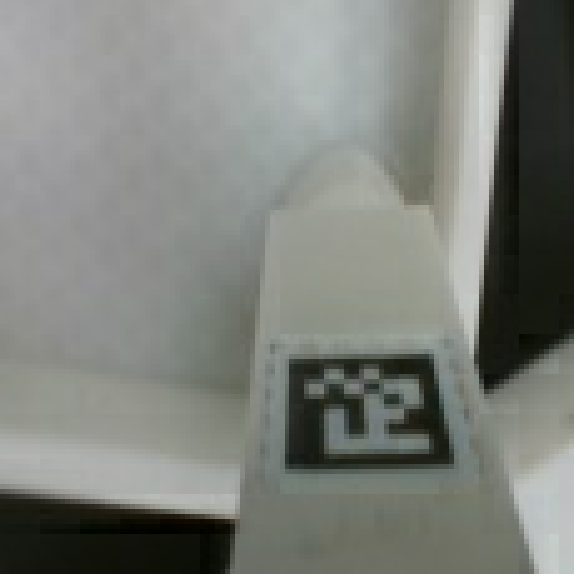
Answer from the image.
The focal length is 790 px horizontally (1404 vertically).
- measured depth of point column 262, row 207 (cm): 17.9
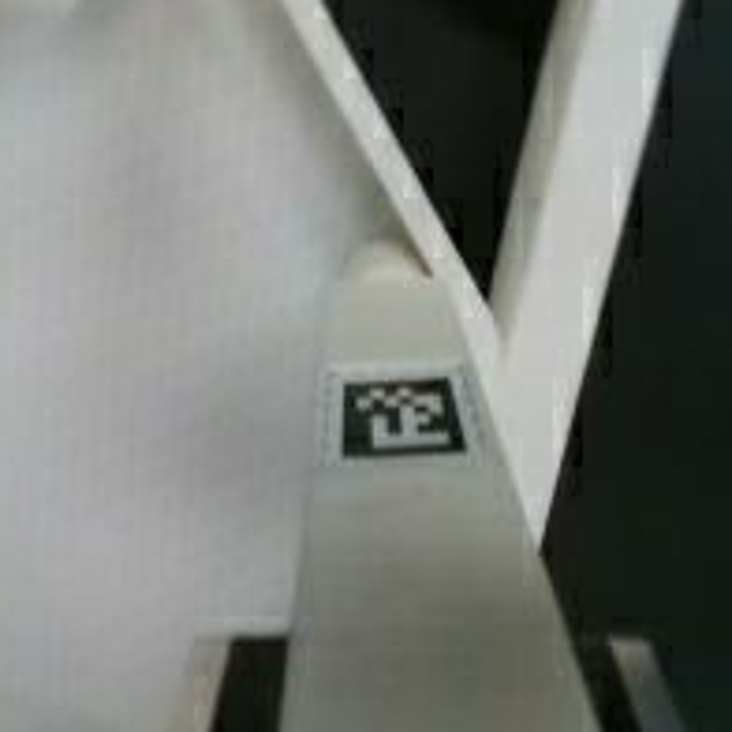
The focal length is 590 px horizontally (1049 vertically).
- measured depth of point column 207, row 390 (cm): 18.4
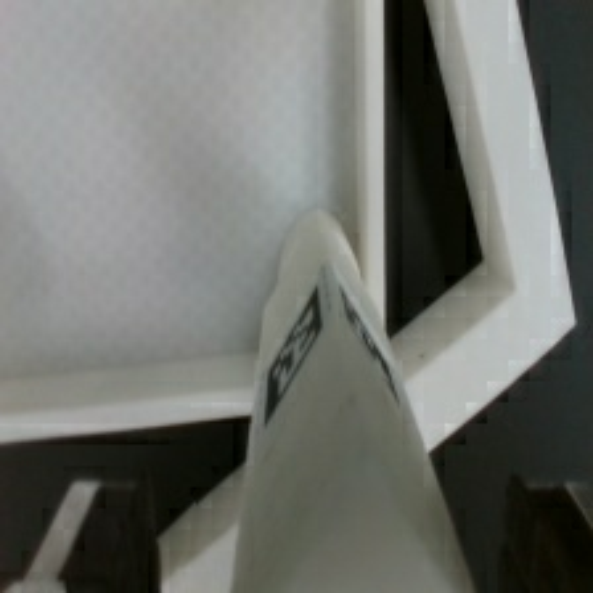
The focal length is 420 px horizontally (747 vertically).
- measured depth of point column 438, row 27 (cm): 17.0
